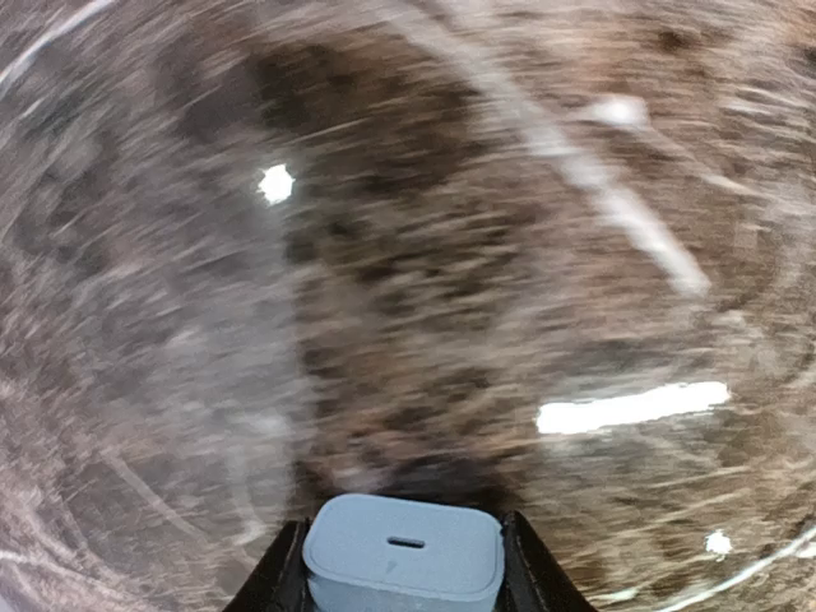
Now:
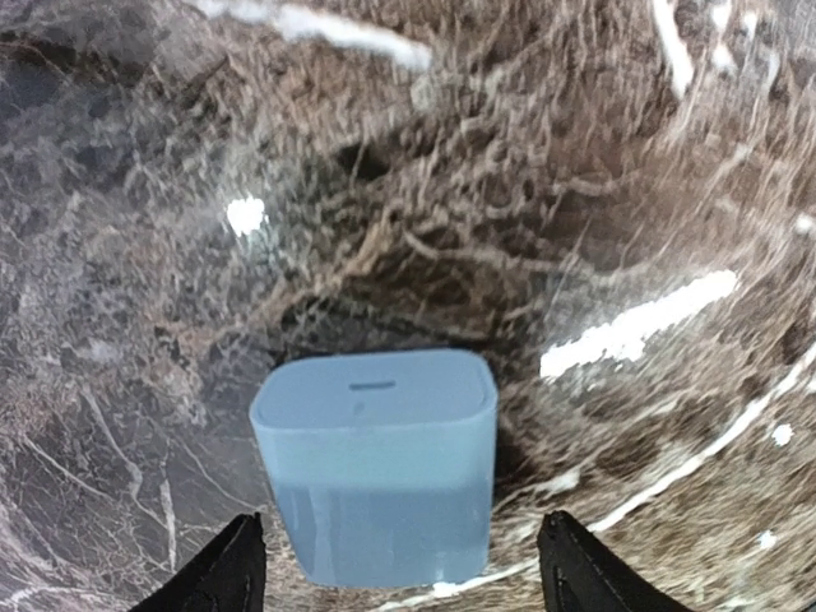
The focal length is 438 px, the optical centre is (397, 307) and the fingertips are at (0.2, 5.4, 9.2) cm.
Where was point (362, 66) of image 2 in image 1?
[666, 282]
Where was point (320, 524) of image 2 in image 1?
out of view
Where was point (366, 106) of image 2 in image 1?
[652, 313]
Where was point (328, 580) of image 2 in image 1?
out of view
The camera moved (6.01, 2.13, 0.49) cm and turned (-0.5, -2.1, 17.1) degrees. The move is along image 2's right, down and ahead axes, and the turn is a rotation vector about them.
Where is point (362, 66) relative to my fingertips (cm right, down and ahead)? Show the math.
Match in image 1: (666, 282)
Lens distortion: too large to triangulate
Estimated depth ≈ 7.2 cm
Right of the camera ≈ -0.6 cm
Down from the camera ≈ -4.4 cm
From the fingertips = (right, down, depth) - fingertips = (-0.6, -4.4, 7.2) - (0.2, 5.4, 9.2) = (-0.8, -9.8, -2.0) cm
Between the fingers? no
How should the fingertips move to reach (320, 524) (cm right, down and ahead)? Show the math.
Match in image 1: out of view, so can't triangulate
Estimated depth ≈ 7.8 cm
Right of the camera ≈ -1.5 cm
Down from the camera ≈ 4.3 cm
From the fingertips = (right, down, depth) - fingertips = (-1.5, 4.3, 7.8) - (0.2, 5.4, 9.2) = (-1.7, -1.1, -1.4) cm
Between the fingers? maybe
